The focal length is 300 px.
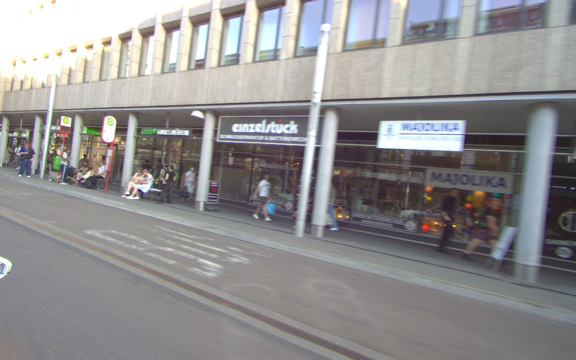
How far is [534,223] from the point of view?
6.47 metres

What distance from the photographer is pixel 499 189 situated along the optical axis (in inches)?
372

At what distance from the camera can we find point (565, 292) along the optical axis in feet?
19.4

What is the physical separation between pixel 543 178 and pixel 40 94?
2466cm

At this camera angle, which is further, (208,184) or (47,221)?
(208,184)

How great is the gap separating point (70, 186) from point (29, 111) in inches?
349

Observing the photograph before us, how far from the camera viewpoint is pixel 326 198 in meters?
8.96

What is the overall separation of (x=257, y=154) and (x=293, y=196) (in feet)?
9.31

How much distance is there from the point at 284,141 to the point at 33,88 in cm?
2061

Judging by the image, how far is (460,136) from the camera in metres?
7.38

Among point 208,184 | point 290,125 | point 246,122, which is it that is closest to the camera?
point 290,125

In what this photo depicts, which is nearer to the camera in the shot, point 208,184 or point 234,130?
point 234,130

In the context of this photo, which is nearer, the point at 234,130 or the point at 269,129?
the point at 269,129

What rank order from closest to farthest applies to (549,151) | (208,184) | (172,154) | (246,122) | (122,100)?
(549,151) < (246,122) < (208,184) < (122,100) < (172,154)

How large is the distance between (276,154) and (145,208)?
7.47 metres

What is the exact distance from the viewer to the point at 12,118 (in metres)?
23.3

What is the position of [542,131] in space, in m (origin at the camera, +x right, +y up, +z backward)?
(5.55, 1.19, -6.48)

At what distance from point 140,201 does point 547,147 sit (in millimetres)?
13281

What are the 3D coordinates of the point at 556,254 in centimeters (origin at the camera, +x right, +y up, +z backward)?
(780, -187, -866)

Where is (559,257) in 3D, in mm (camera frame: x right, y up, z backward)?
(7880, -1961, -8645)

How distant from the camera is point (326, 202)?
353 inches

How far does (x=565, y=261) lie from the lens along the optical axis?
337 inches

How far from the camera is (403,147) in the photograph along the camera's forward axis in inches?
315
